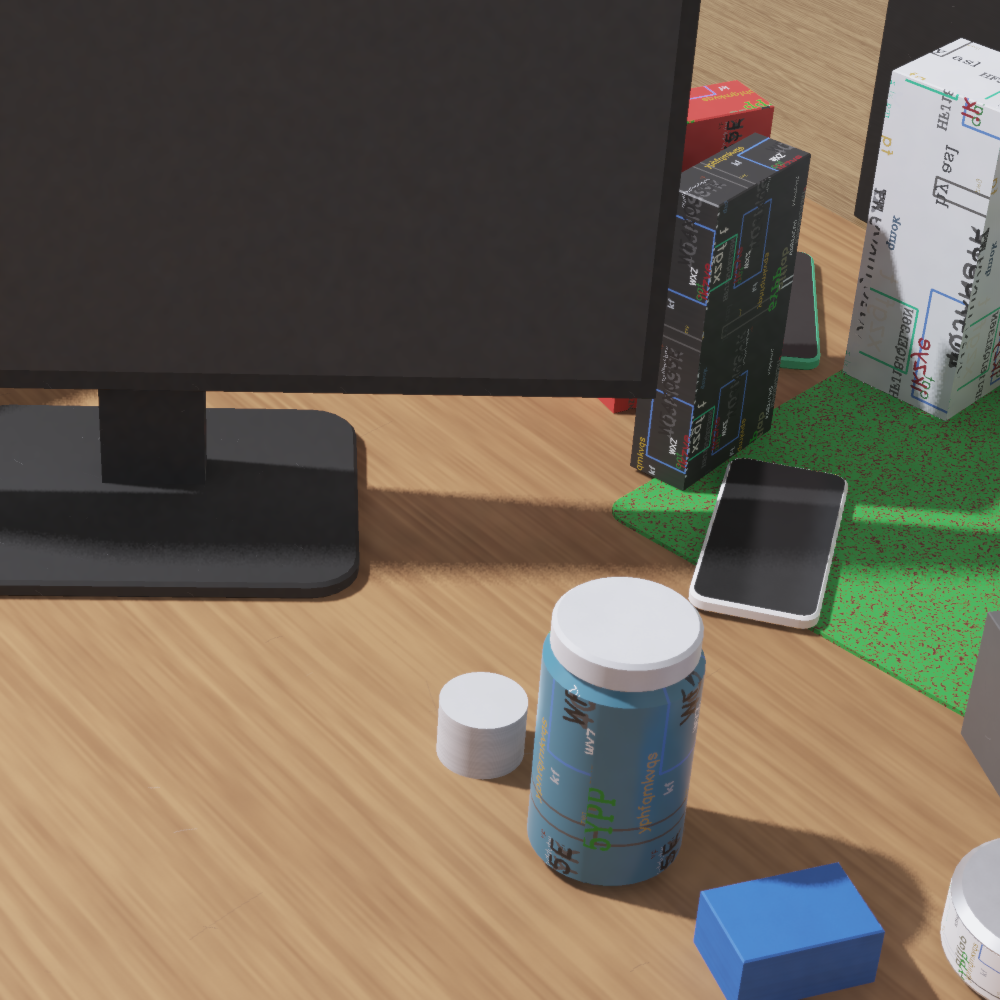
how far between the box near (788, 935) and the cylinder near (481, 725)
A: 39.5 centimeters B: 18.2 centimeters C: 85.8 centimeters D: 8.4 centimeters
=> B
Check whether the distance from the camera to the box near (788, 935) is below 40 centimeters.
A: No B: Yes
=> A
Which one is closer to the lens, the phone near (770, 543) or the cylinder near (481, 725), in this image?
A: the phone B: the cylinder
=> B
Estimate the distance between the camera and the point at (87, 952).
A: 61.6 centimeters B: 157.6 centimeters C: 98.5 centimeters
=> C
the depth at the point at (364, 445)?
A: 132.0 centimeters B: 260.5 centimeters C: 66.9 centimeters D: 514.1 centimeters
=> A
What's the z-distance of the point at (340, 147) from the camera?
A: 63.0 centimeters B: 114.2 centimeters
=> B
